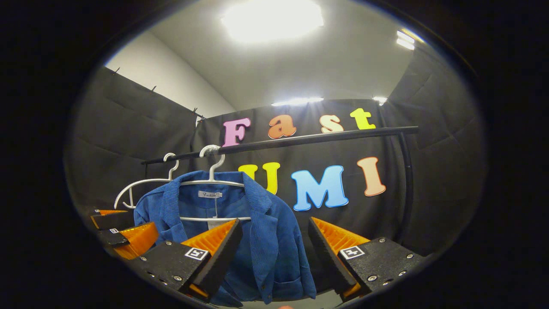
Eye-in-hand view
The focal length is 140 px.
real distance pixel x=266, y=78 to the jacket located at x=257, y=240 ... 249.9 cm.
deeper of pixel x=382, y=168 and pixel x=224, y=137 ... Pixel x=224, y=137.
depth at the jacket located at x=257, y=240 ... 20.6 cm.
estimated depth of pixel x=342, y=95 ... 231.8 cm.
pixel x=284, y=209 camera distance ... 28.2 cm.
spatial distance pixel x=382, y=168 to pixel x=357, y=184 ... 23.4 cm.
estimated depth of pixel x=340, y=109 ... 92.5 cm.
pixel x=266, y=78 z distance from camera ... 201.7 cm.
